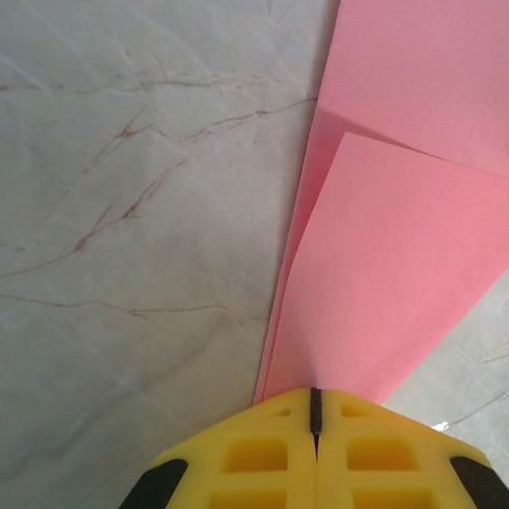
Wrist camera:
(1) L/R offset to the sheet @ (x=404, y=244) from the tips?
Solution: 2.0 cm to the right.
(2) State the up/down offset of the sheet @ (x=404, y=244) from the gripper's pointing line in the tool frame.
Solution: 3.2 cm up.
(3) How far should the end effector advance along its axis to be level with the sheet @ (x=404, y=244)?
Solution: Around 2.0 cm.
